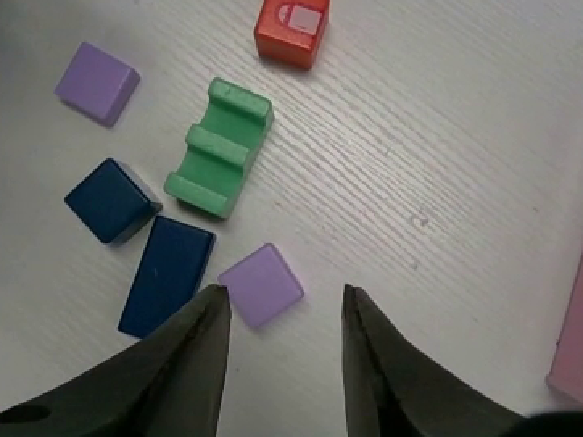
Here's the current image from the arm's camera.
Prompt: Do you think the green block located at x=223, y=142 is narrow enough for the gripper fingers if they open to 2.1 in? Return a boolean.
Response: true

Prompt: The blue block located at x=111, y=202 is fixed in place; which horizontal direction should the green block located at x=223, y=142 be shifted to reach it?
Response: left

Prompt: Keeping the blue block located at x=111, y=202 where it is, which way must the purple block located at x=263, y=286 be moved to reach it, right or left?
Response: left

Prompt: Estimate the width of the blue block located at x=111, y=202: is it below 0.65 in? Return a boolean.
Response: false

